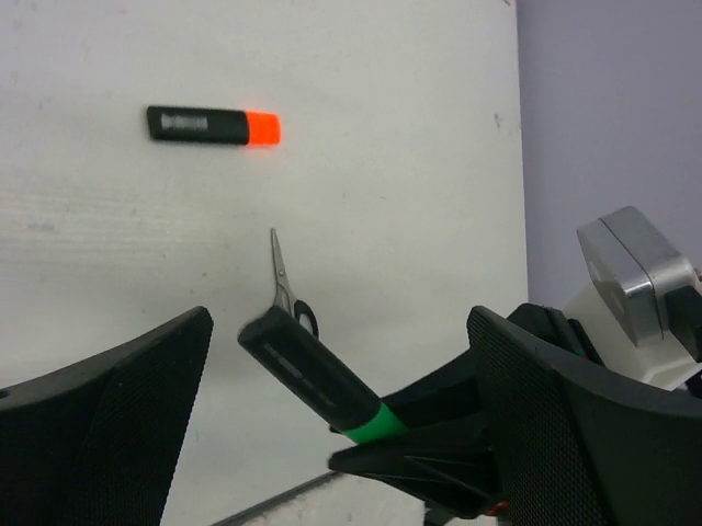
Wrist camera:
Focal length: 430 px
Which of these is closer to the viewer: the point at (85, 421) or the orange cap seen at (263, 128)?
point at (85, 421)
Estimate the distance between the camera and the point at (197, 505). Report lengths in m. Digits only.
0.309
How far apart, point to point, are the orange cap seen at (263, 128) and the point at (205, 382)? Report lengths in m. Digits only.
0.205
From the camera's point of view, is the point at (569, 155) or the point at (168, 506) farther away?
point at (569, 155)
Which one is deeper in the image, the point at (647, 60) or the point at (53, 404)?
point at (647, 60)
